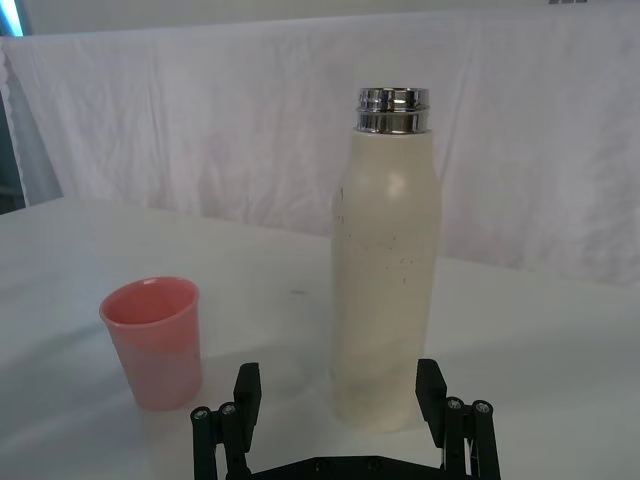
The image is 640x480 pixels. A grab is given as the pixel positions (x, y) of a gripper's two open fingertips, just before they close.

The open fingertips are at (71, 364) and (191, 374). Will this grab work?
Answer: No

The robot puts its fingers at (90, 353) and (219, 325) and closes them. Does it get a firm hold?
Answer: Yes

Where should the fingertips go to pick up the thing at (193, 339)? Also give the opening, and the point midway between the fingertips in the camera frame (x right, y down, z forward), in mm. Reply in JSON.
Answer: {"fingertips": [[91, 348], [216, 317]], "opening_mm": 89, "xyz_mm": [-125, 65, 296]}

